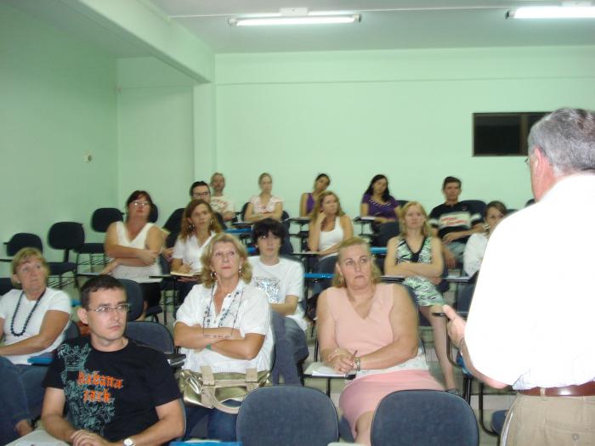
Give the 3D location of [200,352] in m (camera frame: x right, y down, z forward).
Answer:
(-0.47, 0.63, 3.05)

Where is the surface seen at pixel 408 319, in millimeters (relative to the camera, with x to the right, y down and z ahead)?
(530, 463, 3008)

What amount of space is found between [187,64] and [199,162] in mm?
1647

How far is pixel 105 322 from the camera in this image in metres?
2.43

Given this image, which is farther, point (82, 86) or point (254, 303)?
point (82, 86)

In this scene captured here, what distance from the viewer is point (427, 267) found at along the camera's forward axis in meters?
4.70

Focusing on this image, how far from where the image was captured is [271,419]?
7.84ft

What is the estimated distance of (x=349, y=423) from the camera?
2750mm

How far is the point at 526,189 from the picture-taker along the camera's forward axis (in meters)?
9.01

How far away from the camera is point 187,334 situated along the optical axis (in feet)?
9.98

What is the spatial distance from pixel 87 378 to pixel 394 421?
117cm

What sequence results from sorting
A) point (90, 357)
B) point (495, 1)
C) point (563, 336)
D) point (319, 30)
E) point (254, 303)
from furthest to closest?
point (319, 30)
point (495, 1)
point (254, 303)
point (90, 357)
point (563, 336)

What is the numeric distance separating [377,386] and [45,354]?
5.60 feet

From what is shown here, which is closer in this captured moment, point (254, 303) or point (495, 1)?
point (254, 303)

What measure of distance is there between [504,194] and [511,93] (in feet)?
4.69

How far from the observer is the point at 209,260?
3.29 m

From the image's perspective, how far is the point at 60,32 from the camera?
26.4ft

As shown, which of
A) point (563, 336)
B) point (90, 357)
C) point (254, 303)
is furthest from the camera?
point (254, 303)

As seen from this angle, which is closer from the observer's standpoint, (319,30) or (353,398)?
(353,398)

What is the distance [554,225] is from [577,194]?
0.09 meters

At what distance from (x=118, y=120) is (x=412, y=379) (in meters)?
7.98

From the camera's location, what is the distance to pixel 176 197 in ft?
31.3

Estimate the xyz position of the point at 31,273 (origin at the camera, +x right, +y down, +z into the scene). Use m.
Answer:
(-1.47, 0.28, 3.49)
